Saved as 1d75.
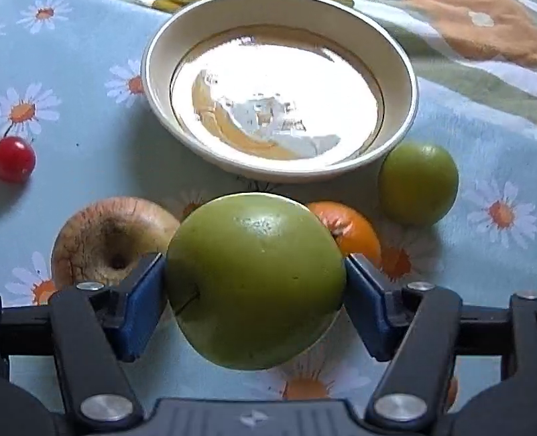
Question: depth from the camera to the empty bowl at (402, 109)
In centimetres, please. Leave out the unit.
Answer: 34.5

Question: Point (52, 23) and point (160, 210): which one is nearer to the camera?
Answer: point (160, 210)

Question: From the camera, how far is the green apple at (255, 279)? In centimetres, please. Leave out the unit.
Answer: 12.3

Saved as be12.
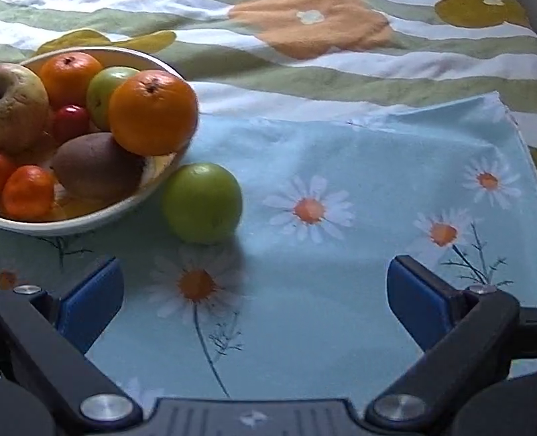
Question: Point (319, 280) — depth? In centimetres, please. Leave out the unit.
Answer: 32.2

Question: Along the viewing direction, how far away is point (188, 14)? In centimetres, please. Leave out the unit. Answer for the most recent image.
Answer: 83.3

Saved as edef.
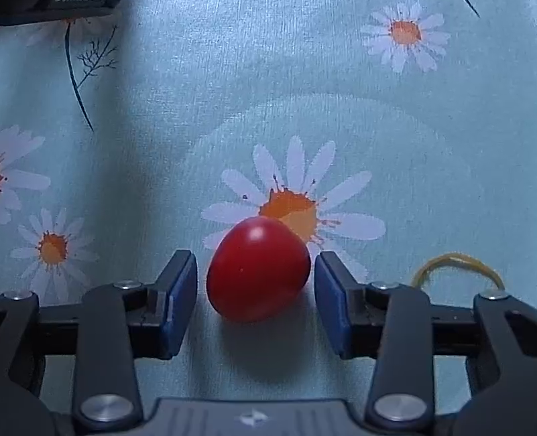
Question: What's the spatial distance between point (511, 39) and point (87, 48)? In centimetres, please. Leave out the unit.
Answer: 20.0

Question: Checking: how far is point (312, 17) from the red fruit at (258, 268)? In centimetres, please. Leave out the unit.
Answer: 13.1

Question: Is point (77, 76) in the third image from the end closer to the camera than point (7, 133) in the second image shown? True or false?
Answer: False

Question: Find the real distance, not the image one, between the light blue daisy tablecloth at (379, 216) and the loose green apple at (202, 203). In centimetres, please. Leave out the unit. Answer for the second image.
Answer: 13.1

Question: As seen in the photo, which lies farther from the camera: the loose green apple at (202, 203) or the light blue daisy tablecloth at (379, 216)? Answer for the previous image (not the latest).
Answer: light blue daisy tablecloth

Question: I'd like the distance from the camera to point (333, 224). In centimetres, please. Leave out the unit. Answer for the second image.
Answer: 34.9

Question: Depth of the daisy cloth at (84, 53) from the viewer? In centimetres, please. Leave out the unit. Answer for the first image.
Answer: 38.4

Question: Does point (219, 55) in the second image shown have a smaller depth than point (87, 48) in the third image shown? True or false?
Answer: False

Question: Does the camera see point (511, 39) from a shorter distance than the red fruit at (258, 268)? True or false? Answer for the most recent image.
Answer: False

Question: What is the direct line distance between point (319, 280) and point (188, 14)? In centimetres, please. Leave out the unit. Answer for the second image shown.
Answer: 67.3

